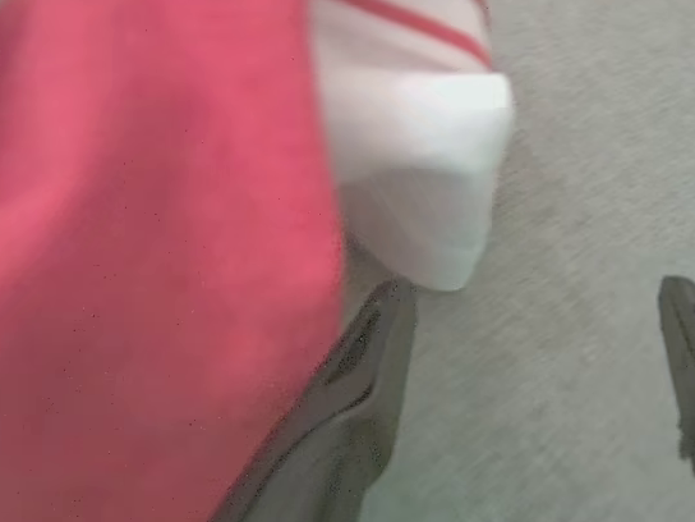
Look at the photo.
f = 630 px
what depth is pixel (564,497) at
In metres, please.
Approx. 0.133 metres
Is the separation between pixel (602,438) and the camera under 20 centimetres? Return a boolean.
True
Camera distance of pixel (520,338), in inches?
Approx. 5.9 inches
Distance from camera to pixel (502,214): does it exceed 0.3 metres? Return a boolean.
False
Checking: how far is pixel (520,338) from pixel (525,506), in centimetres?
Approx. 3.9 centimetres
